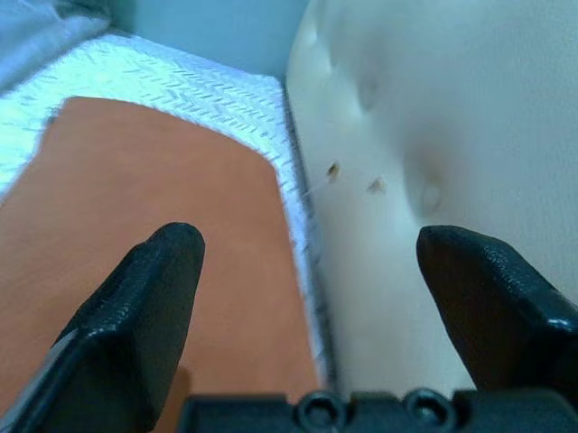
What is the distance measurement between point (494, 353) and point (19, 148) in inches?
18.20

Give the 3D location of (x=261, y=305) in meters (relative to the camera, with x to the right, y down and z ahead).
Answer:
(-0.019, 0.063, 0.252)

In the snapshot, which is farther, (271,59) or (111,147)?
(271,59)

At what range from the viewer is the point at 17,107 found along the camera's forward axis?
0.430 metres

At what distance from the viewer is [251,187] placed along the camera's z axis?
0.348 m

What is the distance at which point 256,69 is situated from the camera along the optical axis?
836 millimetres

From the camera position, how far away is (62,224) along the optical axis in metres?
0.225

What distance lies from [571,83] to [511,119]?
27mm

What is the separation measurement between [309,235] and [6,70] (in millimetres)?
446

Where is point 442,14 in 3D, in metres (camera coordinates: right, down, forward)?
(0.109, -0.143, 0.258)

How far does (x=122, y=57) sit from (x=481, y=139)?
63.2 centimetres

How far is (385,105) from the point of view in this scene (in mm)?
309

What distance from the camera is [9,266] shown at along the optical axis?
192mm

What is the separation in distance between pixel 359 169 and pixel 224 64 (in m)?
0.583

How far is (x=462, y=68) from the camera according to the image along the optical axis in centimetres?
22.2

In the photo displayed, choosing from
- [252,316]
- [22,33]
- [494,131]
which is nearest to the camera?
[494,131]

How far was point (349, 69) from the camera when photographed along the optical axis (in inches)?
16.24

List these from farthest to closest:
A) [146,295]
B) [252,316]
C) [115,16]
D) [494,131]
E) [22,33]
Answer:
[115,16], [22,33], [252,316], [494,131], [146,295]

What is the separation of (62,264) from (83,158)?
0.354 ft

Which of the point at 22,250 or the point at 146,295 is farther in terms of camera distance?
the point at 22,250

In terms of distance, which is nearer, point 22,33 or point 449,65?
point 449,65

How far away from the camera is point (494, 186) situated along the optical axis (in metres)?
0.179

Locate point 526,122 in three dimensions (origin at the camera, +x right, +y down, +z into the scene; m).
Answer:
(0.113, -0.044, 0.172)
